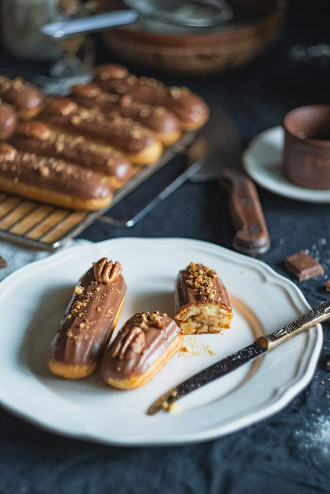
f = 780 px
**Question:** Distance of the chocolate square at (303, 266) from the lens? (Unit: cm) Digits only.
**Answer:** 67.9

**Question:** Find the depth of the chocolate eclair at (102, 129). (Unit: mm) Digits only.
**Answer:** 828

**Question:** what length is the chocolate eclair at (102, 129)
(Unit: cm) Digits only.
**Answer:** 13.3

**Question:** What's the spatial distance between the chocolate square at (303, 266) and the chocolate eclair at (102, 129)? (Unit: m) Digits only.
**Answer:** 0.278

